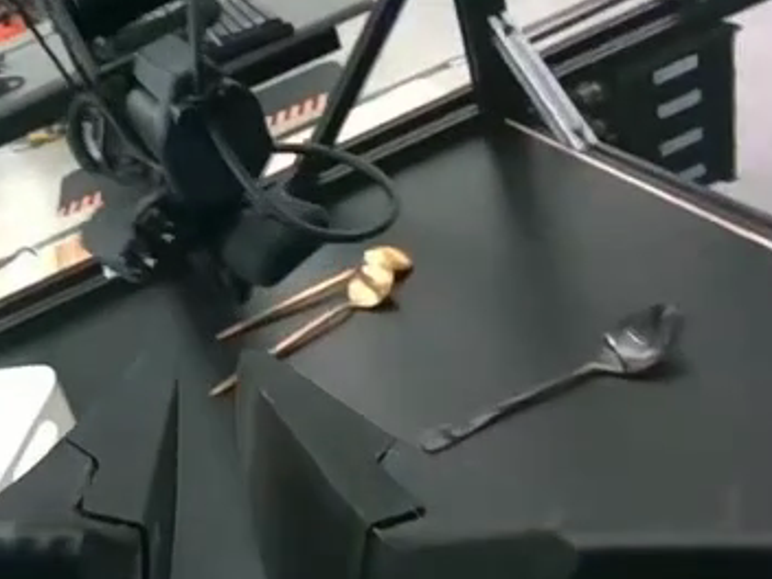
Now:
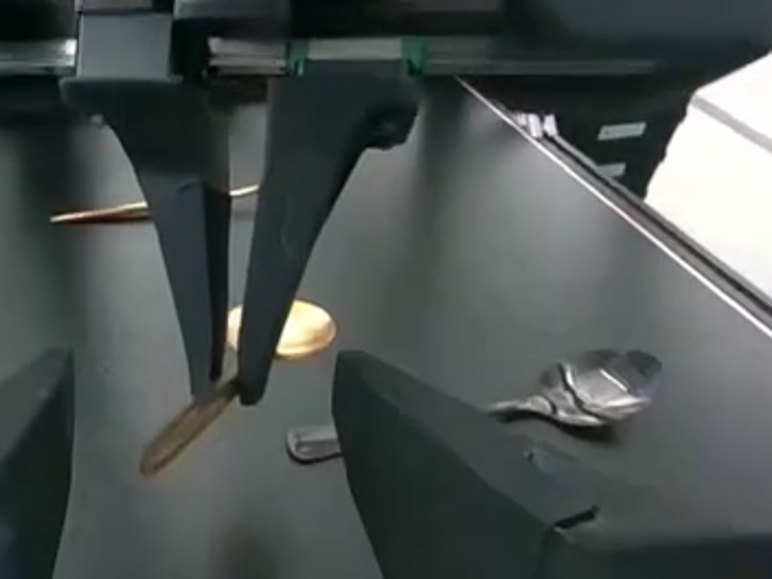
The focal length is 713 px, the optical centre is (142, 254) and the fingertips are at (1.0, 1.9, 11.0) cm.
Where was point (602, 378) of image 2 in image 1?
[629, 337]
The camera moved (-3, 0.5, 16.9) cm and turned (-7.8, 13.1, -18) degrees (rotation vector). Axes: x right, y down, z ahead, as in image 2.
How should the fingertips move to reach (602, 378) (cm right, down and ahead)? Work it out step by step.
In image 1: (629, 337)
Lens distortion: small
Without the rotation = (629, 337) rotated by (7.8, -13.1, 18) degrees = (388, 341)
Shift in x = 388 − 602 = -214 px
Pixels from centre = 388 − 142 = 246 px
Depth = (focal length × move right − pixels from centre × move ahead) ÷ shift = (713 × (-3) − 246 × 16.9) ÷ (-214) = (-2139 − 4157.4) ÷ (-214) = -6296.4 ÷ (-214) = 29.4 cm
Right of the camera ≈ 19.2 cm
Down from the camera ≈ 5.2 cm
From the fingertips = (right, down, depth) − fingertips = (19.2, 5.2, 29.4) − (1.0, 1.9, 11.0) = (18.2, 3.3, 18.4) cm
Between the fingers? no
